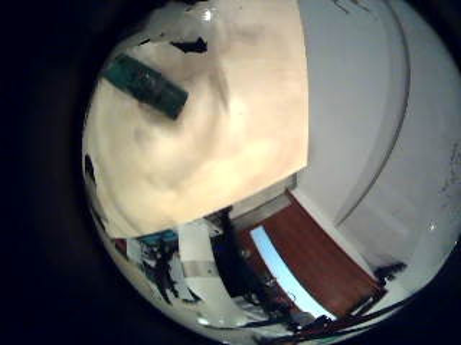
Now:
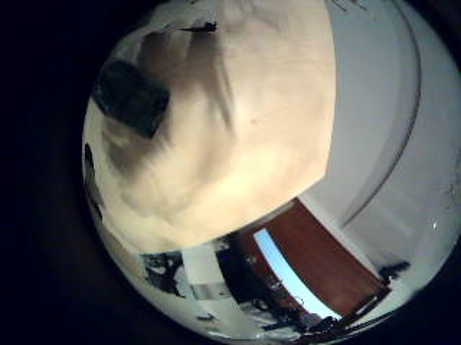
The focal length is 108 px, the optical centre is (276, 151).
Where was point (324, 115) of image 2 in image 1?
[299, 111]
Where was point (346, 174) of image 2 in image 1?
[340, 173]
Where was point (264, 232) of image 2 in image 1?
[261, 229]
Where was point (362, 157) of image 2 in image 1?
[354, 156]
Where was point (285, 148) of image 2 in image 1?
[265, 136]
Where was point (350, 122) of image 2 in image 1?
[342, 122]
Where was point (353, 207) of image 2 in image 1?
[348, 206]
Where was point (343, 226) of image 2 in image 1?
[338, 225]
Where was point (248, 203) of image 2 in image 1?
[237, 180]
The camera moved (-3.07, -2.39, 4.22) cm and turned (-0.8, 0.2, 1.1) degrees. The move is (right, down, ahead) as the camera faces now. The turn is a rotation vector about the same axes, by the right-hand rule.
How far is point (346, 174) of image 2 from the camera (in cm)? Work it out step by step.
Same point in image 1: (340, 173)
Lens distortion: too large to triangulate
Depth by eye: about 70.0 cm
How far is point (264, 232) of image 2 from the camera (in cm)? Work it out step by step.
Same point in image 1: (261, 229)
Lens distortion: too large to triangulate
Depth by eye: about 119.0 cm
